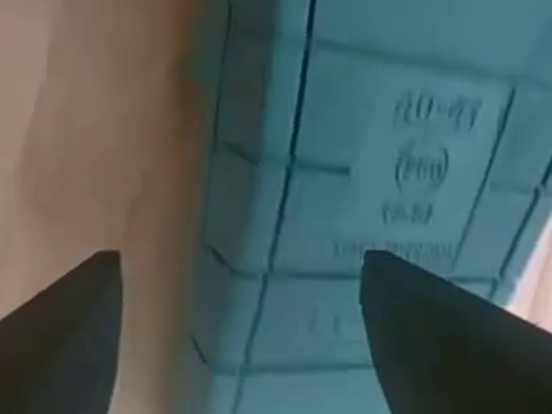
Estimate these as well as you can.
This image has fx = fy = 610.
How far into the scene is the point at column 89, row 288, counting from the camera?
A. 0.086 meters
B. 0.046 meters
A
Is the point at column 238, row 334 farther from the camera than the point at column 407, row 352?
A. No
B. Yes
B
Need the camera-distance difference: the point at column 492, row 96 minus the point at column 415, row 352.
A. 0.053 meters
B. 0.088 meters
A
For this image, determine the depth of the point at column 55, row 224.
A. 0.160 meters
B. 0.113 meters
A
